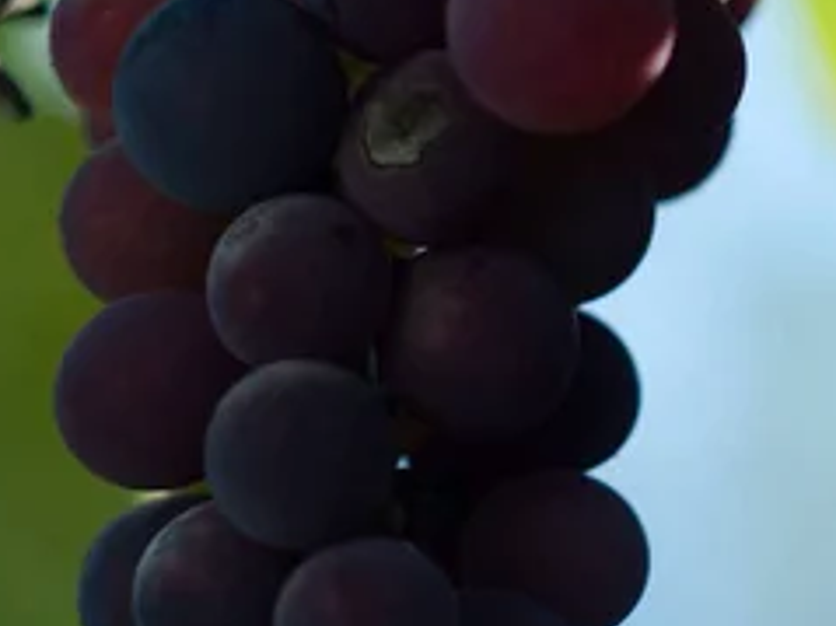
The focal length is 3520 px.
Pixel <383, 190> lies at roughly 271 mm from the camera.
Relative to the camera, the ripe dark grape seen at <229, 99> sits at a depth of 270 mm.
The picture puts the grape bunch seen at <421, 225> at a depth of 270 mm.
